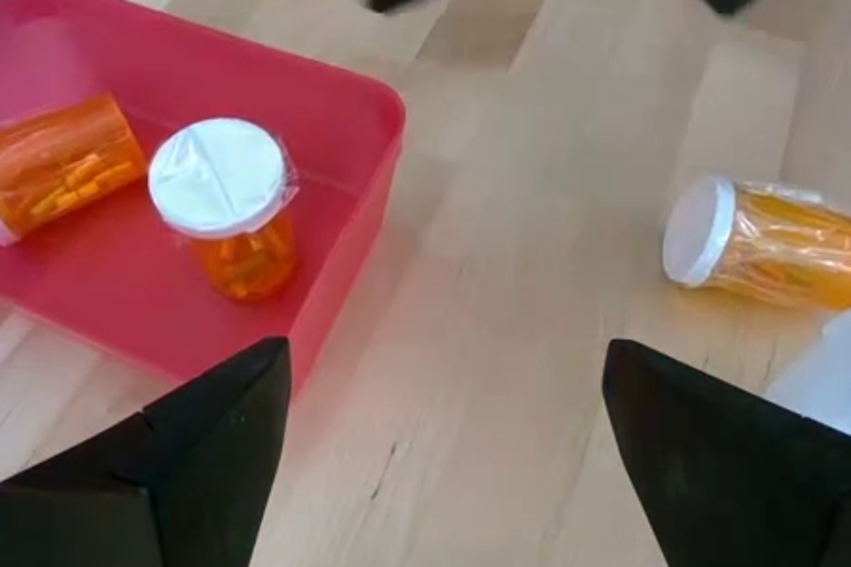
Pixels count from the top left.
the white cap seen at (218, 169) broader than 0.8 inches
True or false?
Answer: true
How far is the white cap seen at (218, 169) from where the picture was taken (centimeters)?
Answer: Measured from the camera, the white cap seen at (218, 169) is 20.4 centimeters away.
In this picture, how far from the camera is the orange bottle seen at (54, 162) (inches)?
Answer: The distance from the camera to the orange bottle seen at (54, 162) is 9.6 inches.
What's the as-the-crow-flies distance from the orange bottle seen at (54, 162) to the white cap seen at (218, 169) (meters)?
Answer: The orange bottle seen at (54, 162) and the white cap seen at (218, 169) are 0.089 meters apart.
